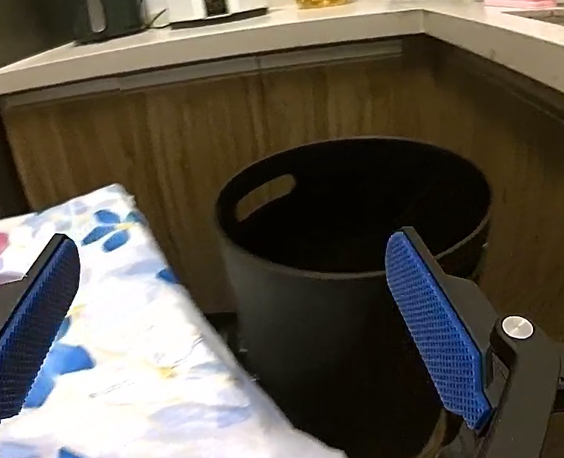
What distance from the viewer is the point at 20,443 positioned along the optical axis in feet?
0.762

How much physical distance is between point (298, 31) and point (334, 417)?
68.1 centimetres

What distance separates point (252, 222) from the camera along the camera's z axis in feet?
1.413

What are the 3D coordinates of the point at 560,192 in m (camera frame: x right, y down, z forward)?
(0.324, -0.023, 0.451)

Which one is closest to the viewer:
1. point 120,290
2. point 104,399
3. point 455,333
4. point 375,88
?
point 455,333

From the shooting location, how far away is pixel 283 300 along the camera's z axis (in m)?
0.284

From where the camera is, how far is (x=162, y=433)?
0.255m

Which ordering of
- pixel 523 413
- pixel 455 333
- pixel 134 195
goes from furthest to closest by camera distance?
pixel 134 195
pixel 455 333
pixel 523 413

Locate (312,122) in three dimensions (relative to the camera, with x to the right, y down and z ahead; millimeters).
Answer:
(63, -214, 890)

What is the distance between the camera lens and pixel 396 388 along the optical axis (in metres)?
0.326

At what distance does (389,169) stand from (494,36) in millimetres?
245

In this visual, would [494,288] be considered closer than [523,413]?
No

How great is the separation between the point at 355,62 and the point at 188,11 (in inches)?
17.62

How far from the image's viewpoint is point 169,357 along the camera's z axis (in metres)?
0.324

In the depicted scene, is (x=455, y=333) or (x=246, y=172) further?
(x=246, y=172)

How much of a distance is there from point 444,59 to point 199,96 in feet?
1.600

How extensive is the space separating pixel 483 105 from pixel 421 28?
23.7 cm

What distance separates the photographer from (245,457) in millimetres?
240

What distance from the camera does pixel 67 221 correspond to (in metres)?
0.530

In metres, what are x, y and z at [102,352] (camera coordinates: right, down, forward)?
(-0.133, 0.102, 0.320)

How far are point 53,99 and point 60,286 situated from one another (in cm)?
91.2

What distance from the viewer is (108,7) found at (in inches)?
39.84

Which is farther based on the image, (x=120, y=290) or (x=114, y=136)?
(x=114, y=136)
